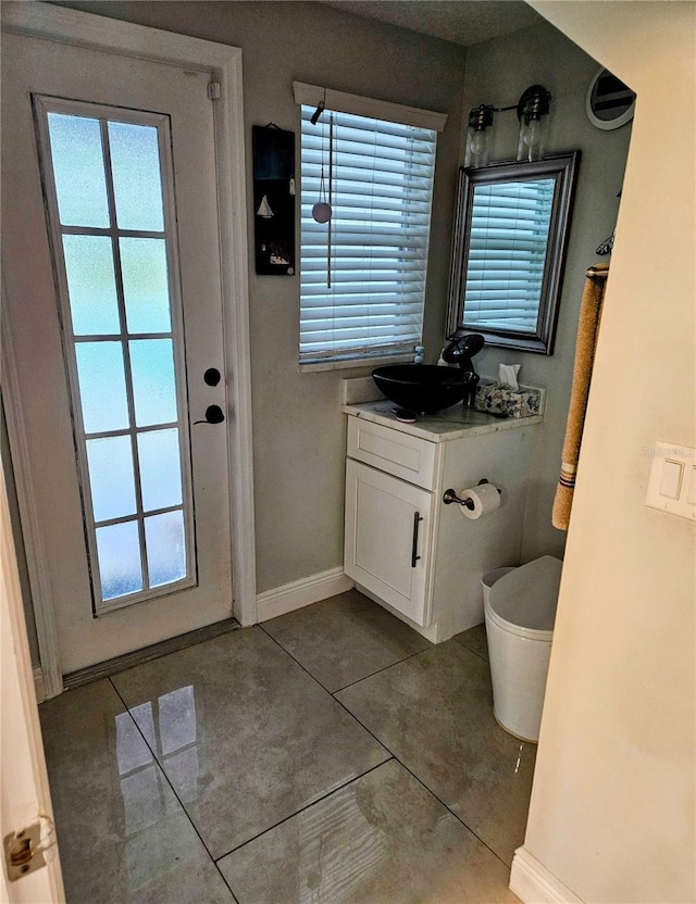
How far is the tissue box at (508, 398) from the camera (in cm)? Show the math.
Edge pixels: (474, 397), (542, 405)
Actual size ≈ 29.2 cm
Size in pixels = √((542 - 474)² + (405 - 397)²) = 68 px
Focal length ≈ 600 px
Depth = focal length × actual size / size in pixels = 600 × 29.2 / 68 = 257.6 cm
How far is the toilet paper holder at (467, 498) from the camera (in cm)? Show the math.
Edge pixels: (446, 505), (500, 489)
Actual size ≈ 21.9 cm
Size in pixels = √((500 - 446)² + (505 - 489)²) = 56 px
Depth = focal length × actual size / size in pixels = 600 × 21.9 / 56 = 234.6 cm
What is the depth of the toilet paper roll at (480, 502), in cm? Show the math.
Edge pixels: (460, 496), (501, 496)
Actual size ≈ 15.8 cm
Size in pixels = 501 - 460 = 41 px
Depth = focal length × actual size / size in pixels = 600 × 15.8 / 41 = 231.2 cm
